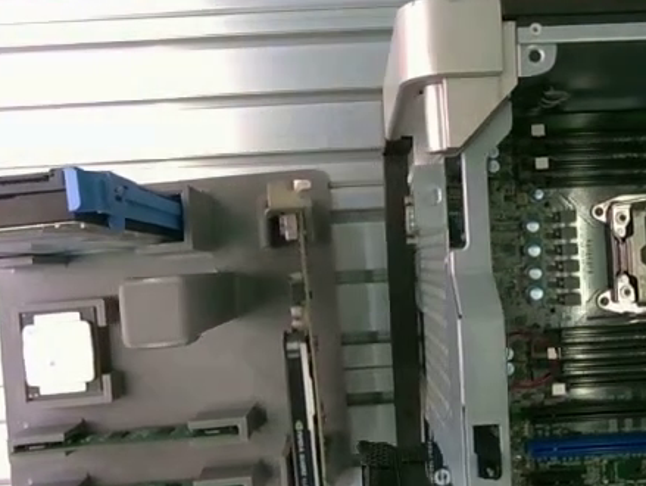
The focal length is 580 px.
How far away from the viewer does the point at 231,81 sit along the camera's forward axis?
39.0 centimetres

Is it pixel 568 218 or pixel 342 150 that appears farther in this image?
pixel 342 150

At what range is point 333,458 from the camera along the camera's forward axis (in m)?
0.368

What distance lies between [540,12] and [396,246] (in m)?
0.179

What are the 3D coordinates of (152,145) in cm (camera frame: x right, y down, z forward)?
(-11.2, -6.4, 39.1)

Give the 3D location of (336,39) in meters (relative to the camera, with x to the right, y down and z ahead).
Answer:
(0.009, -0.136, 0.386)

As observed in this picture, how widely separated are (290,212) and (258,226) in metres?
0.109

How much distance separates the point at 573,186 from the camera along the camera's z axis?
0.353 m

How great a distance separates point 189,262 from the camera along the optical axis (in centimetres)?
37.9

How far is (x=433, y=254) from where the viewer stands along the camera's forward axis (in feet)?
0.879

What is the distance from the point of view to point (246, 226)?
14.88 inches

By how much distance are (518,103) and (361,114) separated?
10.2 cm

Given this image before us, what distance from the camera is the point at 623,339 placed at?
34.6 cm

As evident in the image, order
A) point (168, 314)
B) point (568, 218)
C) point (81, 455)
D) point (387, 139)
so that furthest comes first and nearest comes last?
point (81, 455)
point (568, 218)
point (387, 139)
point (168, 314)

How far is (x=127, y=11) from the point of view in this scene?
1.301ft

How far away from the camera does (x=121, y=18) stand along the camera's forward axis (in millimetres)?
398

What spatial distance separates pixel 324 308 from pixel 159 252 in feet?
0.350

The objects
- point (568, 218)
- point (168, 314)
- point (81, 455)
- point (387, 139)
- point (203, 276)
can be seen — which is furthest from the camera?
point (81, 455)

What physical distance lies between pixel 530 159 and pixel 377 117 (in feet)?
0.336

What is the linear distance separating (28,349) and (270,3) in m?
0.270

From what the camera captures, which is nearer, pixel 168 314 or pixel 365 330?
pixel 168 314

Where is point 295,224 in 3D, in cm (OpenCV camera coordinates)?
(-1.4, -0.9, 29.9)
